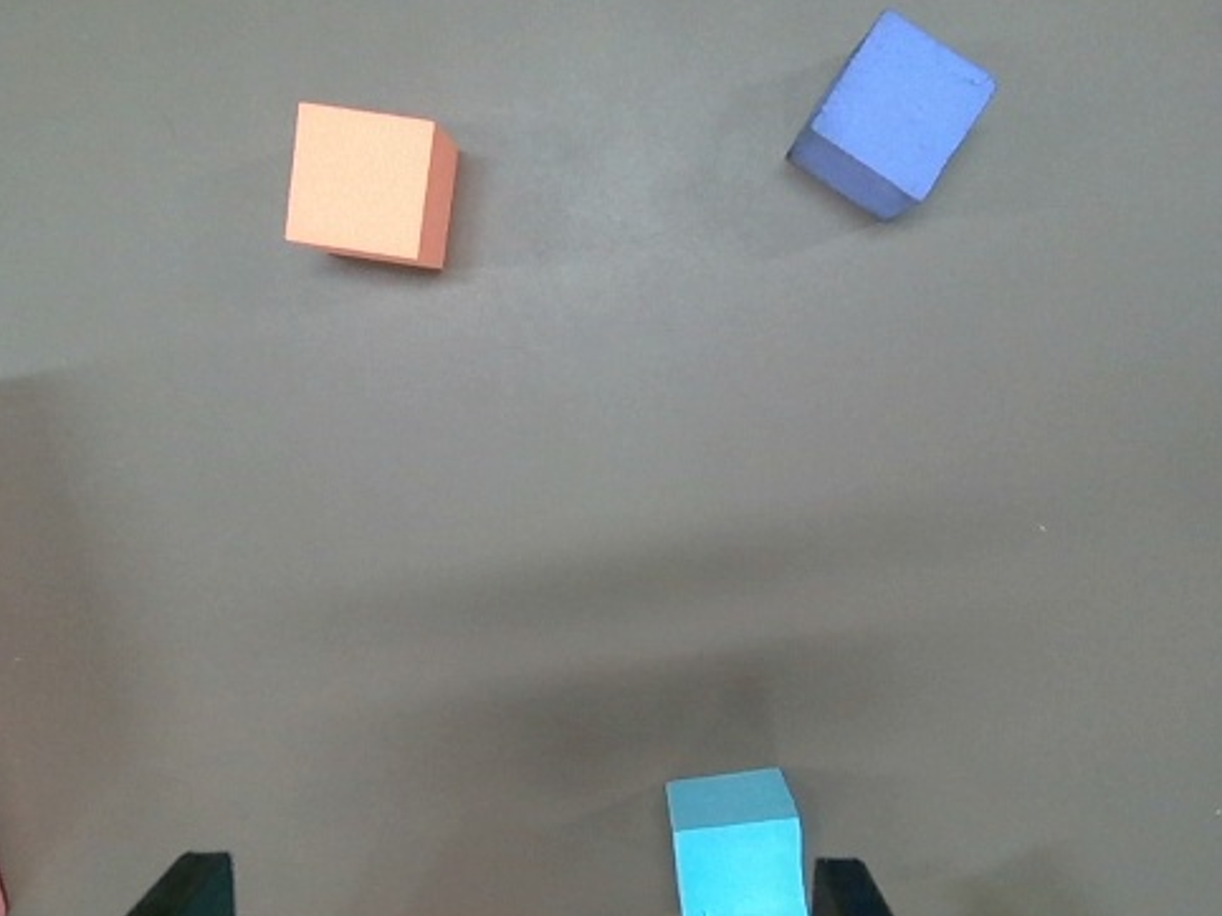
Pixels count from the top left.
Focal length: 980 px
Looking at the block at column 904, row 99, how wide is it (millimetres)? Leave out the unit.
59
